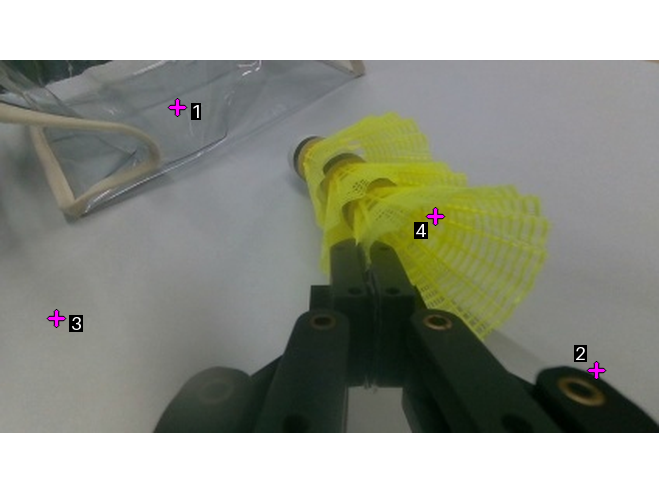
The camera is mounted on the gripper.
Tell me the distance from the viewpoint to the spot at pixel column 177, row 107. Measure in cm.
28.9 cm.
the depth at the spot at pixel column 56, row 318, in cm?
16.8 cm or so.
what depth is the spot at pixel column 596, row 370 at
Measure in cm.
Approximately 12.0 cm.
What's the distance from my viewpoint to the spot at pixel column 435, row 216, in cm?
The spot at pixel column 435, row 216 sits about 15.0 cm away.
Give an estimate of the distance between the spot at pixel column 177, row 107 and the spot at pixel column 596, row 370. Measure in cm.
They're about 32.7 cm apart.
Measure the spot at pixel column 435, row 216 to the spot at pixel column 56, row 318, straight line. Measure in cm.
About 19.2 cm.
